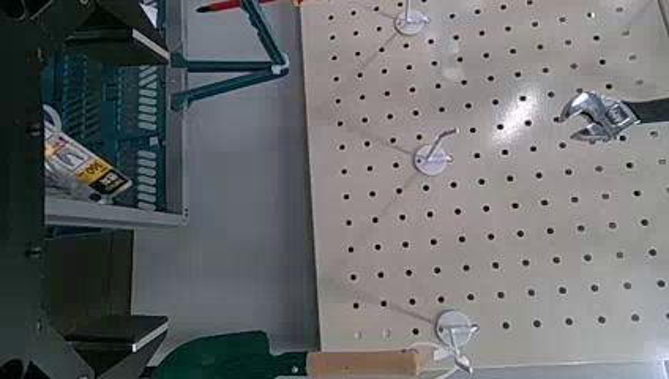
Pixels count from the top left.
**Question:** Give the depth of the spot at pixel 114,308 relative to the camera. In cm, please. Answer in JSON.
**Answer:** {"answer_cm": 41.9}

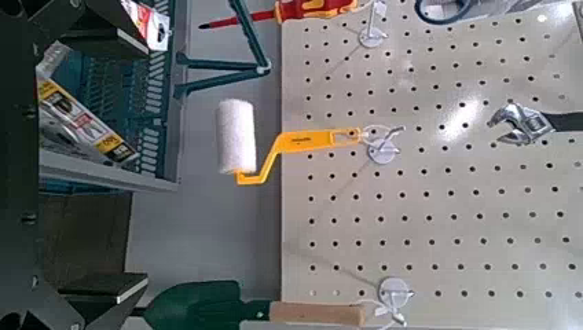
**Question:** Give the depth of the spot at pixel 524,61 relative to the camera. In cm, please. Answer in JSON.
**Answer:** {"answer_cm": 38.6}

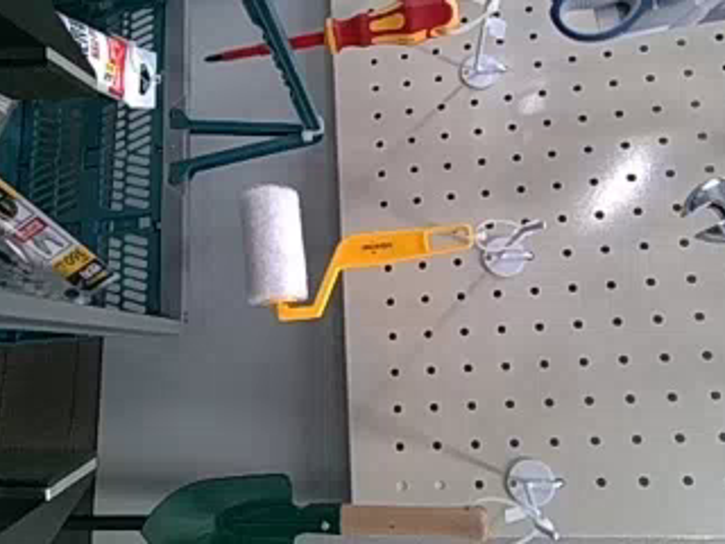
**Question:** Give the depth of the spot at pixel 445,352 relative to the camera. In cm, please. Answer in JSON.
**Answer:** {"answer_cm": 39.7}

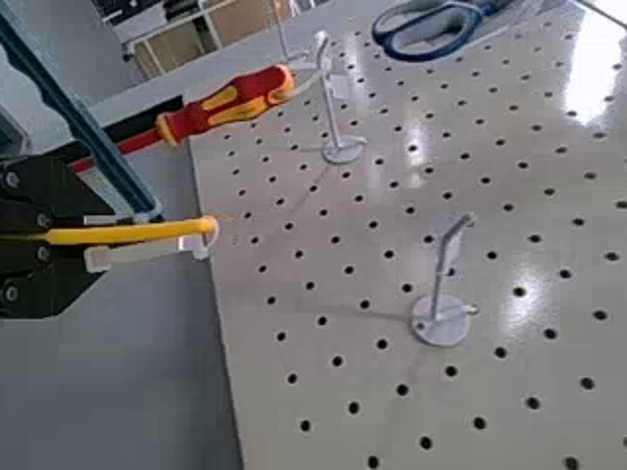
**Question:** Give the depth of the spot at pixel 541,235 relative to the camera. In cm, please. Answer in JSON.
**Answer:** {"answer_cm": 27.6}

